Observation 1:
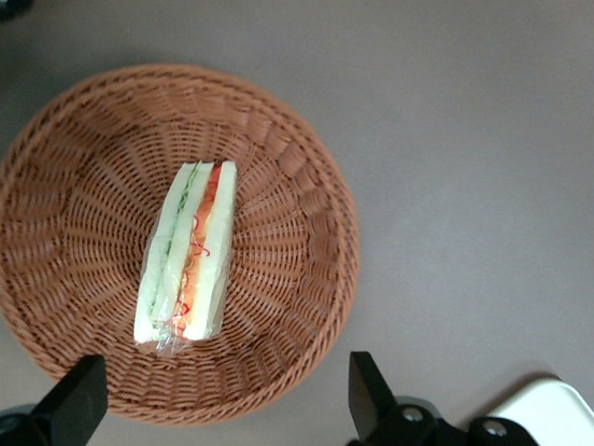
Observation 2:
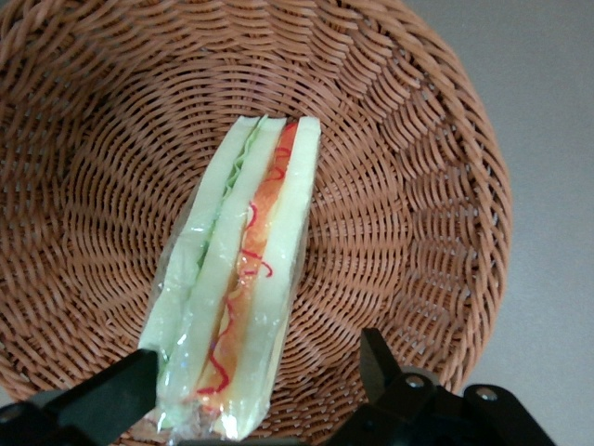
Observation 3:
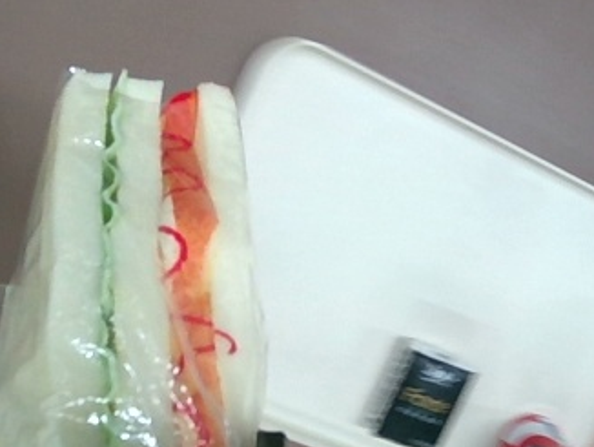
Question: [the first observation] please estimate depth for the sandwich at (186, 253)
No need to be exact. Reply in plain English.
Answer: That's 0.29 m.

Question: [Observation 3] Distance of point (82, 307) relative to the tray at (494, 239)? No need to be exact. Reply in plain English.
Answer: approx 0.42 m

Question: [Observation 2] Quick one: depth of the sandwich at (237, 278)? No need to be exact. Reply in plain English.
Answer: Roughly 0.15 m from the viewpoint.

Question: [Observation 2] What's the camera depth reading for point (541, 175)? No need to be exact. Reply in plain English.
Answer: Somewhere near 0.23 m.

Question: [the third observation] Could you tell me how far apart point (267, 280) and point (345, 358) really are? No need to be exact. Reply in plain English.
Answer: The distance is about 0.09 m.

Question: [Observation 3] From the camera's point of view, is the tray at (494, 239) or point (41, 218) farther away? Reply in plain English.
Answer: The tray at (494, 239) is the more distant one.

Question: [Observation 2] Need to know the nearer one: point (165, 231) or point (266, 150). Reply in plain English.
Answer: Point (266, 150) is nearer the lens.

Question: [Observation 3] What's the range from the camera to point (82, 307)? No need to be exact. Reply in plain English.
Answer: That's 0.15 m.

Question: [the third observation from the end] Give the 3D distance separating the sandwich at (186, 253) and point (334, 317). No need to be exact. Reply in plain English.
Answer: Estimated: 0.13 m.

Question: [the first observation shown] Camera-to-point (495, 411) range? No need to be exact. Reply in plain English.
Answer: It's about 0.42 m away.

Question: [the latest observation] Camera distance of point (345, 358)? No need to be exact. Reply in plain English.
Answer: Depth: 0.53 m.

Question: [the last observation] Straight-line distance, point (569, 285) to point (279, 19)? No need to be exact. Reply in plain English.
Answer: It comes to 0.30 m.

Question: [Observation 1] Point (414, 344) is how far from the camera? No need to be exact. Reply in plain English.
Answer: I'd say 0.41 m.

